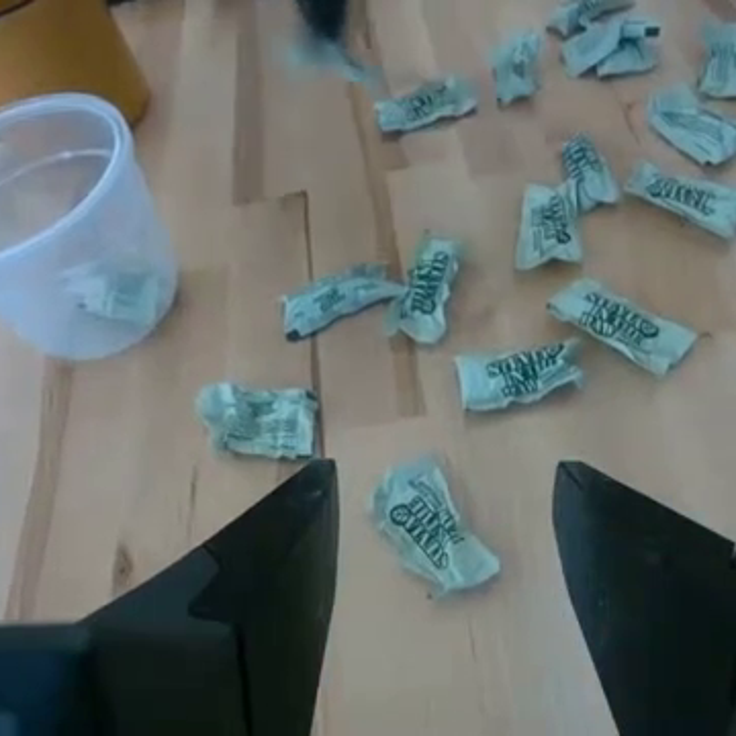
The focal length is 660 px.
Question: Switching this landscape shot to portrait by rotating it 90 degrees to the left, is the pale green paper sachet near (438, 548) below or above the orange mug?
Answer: above

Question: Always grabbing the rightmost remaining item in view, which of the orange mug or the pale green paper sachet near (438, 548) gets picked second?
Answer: the orange mug

